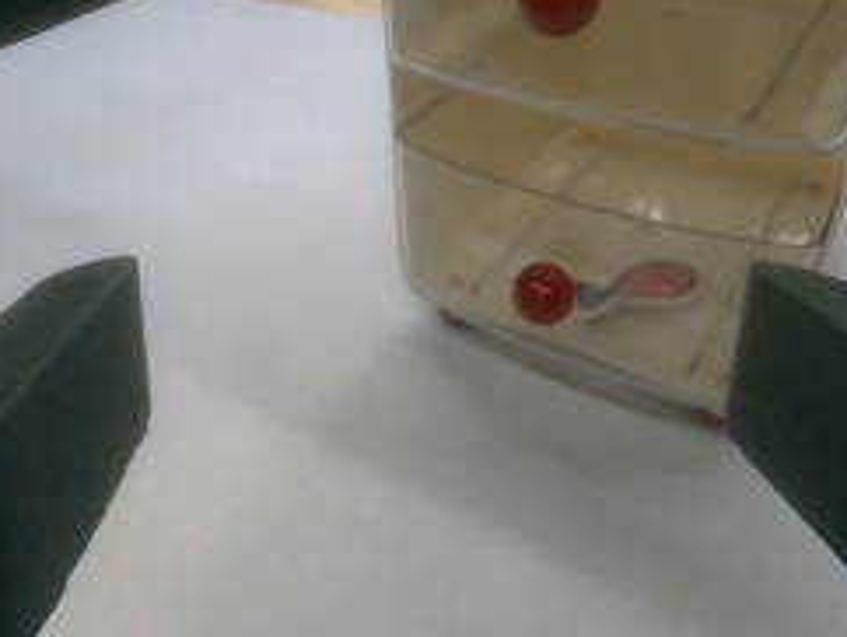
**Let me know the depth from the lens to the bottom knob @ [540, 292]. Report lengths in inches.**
7.9 inches.

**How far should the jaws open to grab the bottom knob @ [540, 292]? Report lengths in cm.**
1.6 centimetres.

